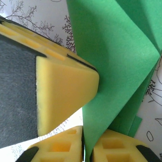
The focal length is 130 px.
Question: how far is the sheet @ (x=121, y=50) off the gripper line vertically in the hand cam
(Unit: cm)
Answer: It's 5.6 cm up.

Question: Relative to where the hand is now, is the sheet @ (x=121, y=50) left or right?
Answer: Pretty sure it's right.

